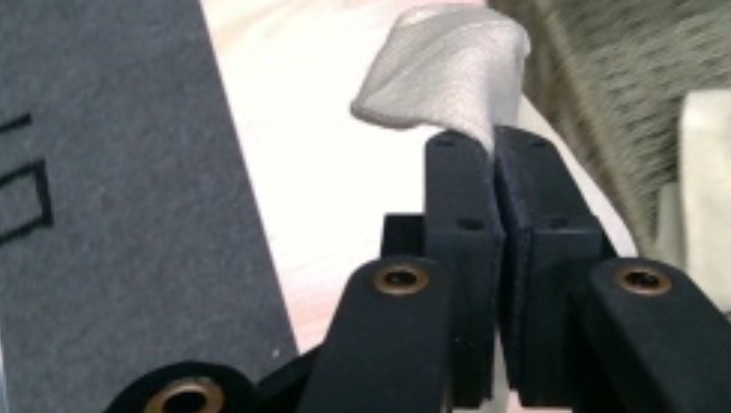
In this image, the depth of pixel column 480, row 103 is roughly 11.9 cm.
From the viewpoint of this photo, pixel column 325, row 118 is 37.3 cm away.
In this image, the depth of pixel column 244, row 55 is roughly 39.4 cm.
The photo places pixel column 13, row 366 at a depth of 109.4 cm.
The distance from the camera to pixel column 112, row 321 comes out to 107.5 cm.
